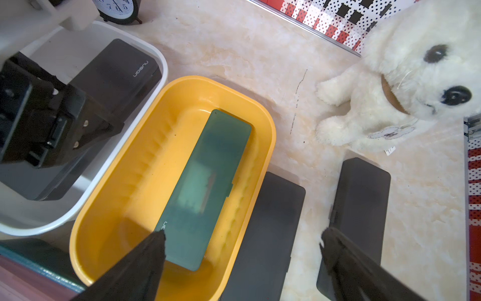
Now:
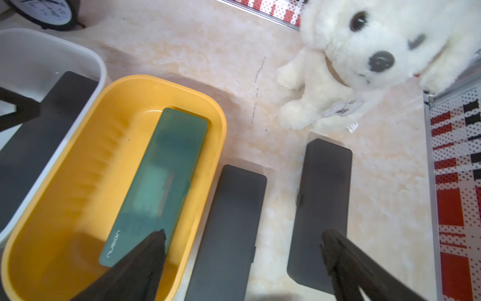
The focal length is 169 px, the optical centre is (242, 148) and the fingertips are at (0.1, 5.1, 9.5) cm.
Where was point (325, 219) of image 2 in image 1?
[360, 239]
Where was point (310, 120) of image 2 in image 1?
[352, 138]
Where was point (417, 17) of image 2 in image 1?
out of view
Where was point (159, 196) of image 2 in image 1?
[202, 193]
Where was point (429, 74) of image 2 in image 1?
out of view
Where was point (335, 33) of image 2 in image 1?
[406, 61]
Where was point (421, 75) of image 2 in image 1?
out of view
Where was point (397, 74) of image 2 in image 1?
[467, 109]
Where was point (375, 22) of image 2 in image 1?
[455, 57]
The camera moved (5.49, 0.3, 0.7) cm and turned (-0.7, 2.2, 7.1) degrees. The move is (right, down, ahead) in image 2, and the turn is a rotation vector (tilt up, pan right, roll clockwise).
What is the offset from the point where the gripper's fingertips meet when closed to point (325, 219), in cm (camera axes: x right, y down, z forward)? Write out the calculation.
Match in image 1: (360, 239)
Lens distortion: small
Corrected for the turn = (360, 239) rotated by (0.7, -2.2, -7.1) degrees = (360, 220)
Shift in x = 360 - 325 = 35 px
Pixels from centre = 360 - 242 = 118 px
Depth = (focal length * move right - pixels from centre * move ahead) / shift = (169 * 5.49 - 118 * 0.7) / 35 = (927.81 - 82.6) / 35 = 845.21 / 35 = 24.1 cm
Right of the camera ~ 11.9 cm
Down from the camera ~ 9.5 cm
From the fingertips = (right, down, depth) - fingertips = (11.9, 9.5, 24.1) - (0.1, 5.1, 9.5) = (11.8, 4.4, 14.6) cm
Is that point where the fingertips would close? no
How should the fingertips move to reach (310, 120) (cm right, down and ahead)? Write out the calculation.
Match in image 1: (352, 138)
Lens distortion: small
Corrected for the turn = (352, 138) rotated by (0.7, -2.2, -7.1) degrees = (341, 123)
Shift in x = 341 - 310 = 31 px
Pixels from centre = 341 - 242 = 99 px
Depth = (focal length * move right - pixels from centre * move ahead) / shift = (169 * 5.49 - 99 * 0.7) / 31 = (927.81 - 69.3) / 31 = 858.51 / 31 = 27.7 cm
Right of the camera ~ 11.1 cm
Down from the camera ~ -4.3 cm
From the fingertips = (right, down, depth) - fingertips = (11.1, -4.3, 27.7) - (0.1, 5.1, 9.5) = (11.0, -9.4, 18.2) cm
Is that point where the fingertips would close? no
